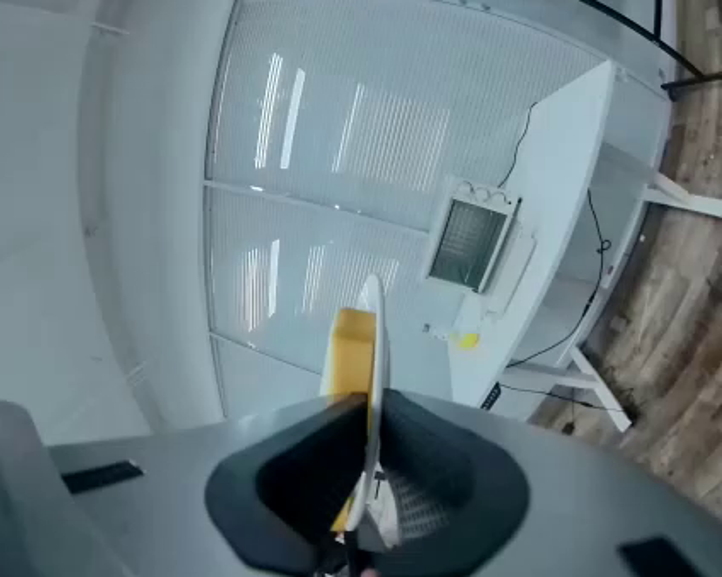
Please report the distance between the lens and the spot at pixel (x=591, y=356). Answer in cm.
111 cm

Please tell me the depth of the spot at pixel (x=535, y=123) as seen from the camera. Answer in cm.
73 cm

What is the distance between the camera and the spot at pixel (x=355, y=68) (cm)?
92 cm

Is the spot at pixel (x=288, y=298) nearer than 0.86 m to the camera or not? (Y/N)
N

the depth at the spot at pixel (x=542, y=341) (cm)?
128 cm

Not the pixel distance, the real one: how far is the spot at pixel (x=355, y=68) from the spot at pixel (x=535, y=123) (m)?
0.81 m

